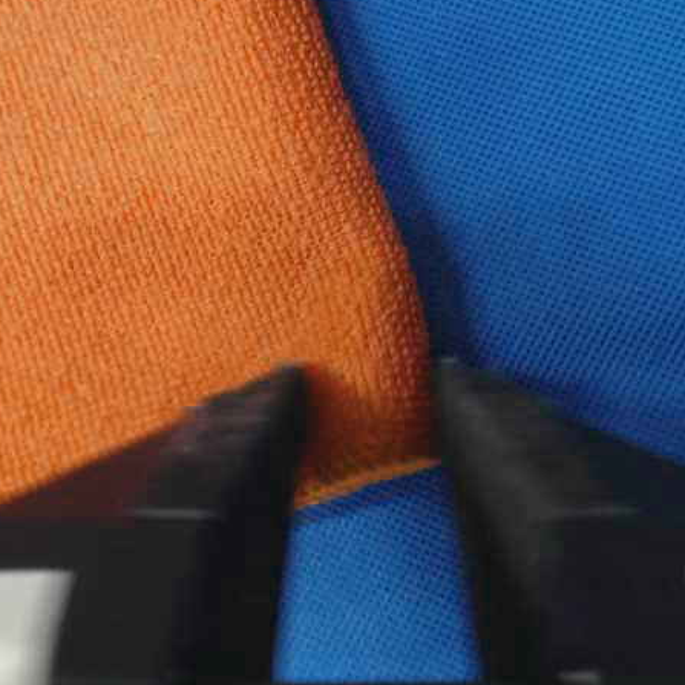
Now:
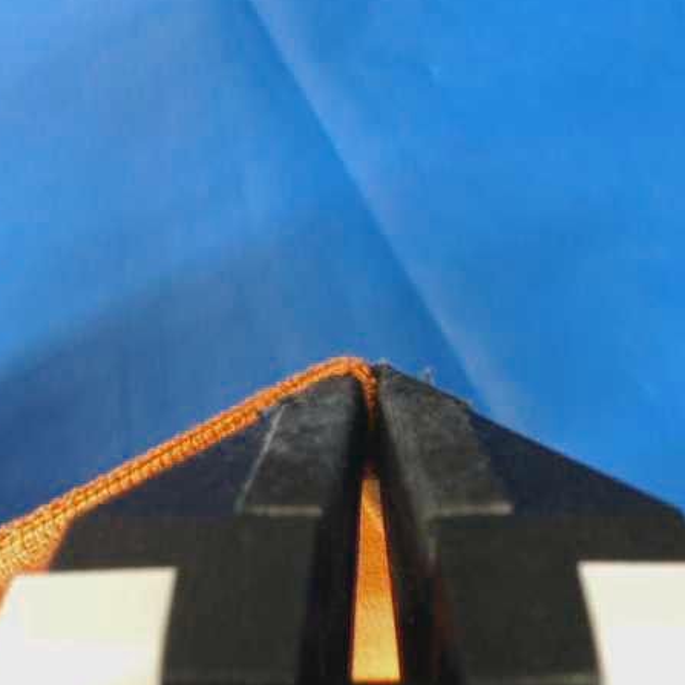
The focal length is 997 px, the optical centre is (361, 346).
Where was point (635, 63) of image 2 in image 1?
out of view
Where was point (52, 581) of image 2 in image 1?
on the gripper
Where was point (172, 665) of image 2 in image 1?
on the gripper
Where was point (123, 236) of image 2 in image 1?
out of view
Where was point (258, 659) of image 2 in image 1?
on the gripper
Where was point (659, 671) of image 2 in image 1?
on the gripper
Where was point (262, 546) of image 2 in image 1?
on the gripper
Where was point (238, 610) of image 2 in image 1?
on the gripper
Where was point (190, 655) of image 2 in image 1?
on the gripper
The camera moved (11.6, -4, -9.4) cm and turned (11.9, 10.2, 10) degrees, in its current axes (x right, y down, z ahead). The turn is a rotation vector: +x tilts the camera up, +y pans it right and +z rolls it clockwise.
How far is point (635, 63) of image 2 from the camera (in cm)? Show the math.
Same point in image 1: out of view, so can't triangulate
Depth by eye ≈ 30.3 cm
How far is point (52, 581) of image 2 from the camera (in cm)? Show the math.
Same point in image 1: it moves with the camera, so can't triangulate
Depth by eye ≈ 8.3 cm
